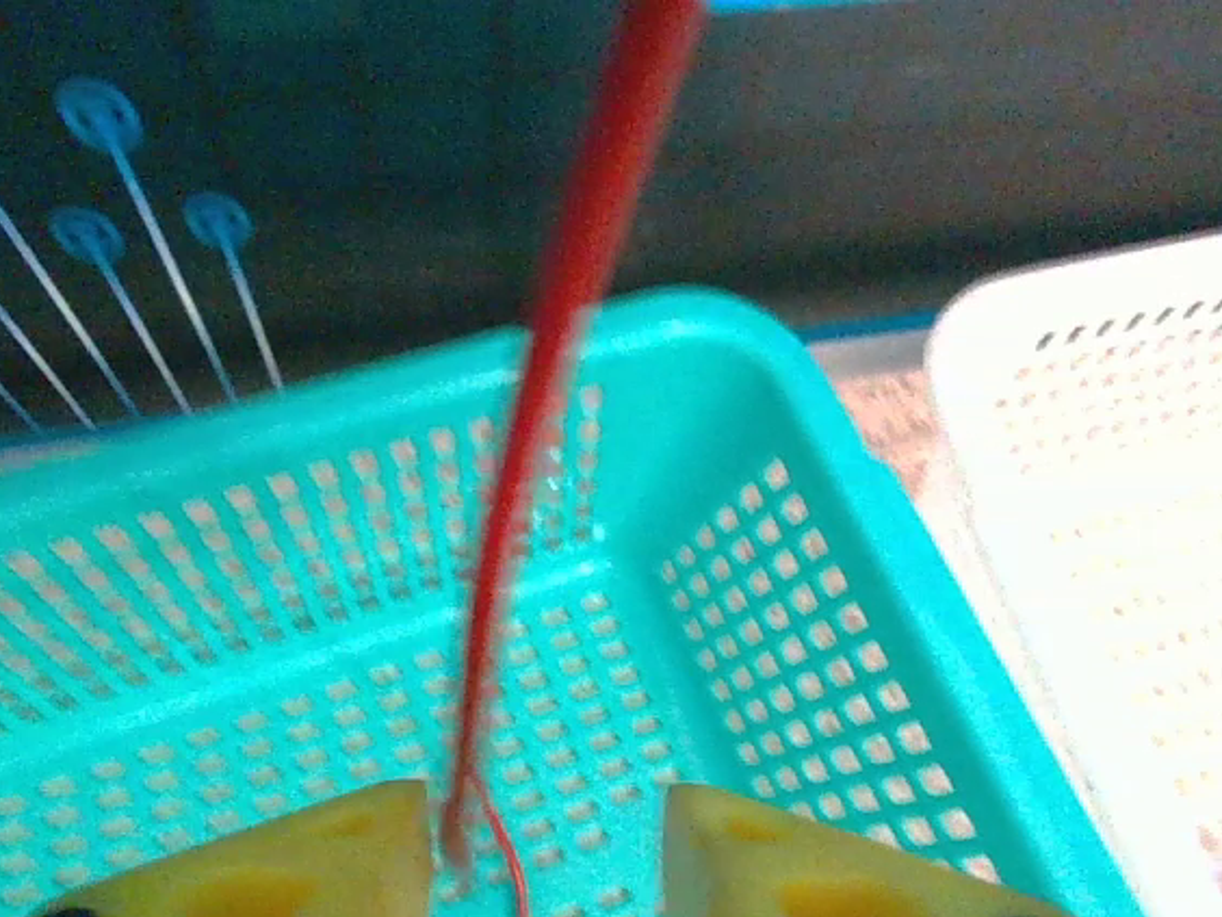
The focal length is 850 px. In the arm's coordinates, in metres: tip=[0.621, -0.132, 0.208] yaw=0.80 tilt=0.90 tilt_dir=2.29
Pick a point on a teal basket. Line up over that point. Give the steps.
Teal basket: at (126, 651)
Spot straight below the gripper: (485, 874)
Offset right in the picture ≈ -0.107 m
Offset up in the picture ≈ 0.057 m
Picture right, in the arm's axes = (cos(yaw), sin(yaw)) = (cos(0.80), sin(0.80)) = (0.697, 0.717)
Picture up, in the arm's axes = (-sin(yaw), cos(yaw)) = (-0.717, 0.697)
Move = offset right × picture right + offset up × picture up = -0.107 × (0.697, 0.717) + 0.057 × (-0.717, 0.697) = (-0.115, -0.037) m
Target = tip + move = (0.621, -0.132) + (-0.115, -0.037) = (0.506, -0.169) m
Length of the move = √((-0.115)² + (-0.037)²) = 0.121 m
Lined up before moving (within 0.02 m)? 0.121 ≥ 0.02, so no
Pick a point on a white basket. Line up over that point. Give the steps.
White basket: at (1075, 488)
Spot straight below the gripper: (485, 874)
Offset right in the picture ≈ 0.221 m
Offset up in the picture ≈ 0.138 m
Picture right, in the arm's axes = (cos(yaw), sin(yaw)) = (cos(0.80), sin(0.80)) = (0.697, 0.717)
Picture up, in the arm's axes = (-sin(yaw), cos(yaw)) = (-0.717, 0.697)
Move = offset right × picture right + offset up × picture up = 0.221 × (0.697, 0.717) + 0.138 × (-0.717, 0.697) = (0.055, 0.255) m
Target = tip + move = (0.621, -0.132) + (0.055, 0.255) = (0.676, 0.123) m
Length of the move = √(0.055² + 0.255²) = 0.261 m
Lined up before moving (within 0.02 m)? 0.261 ≥ 0.02, so no
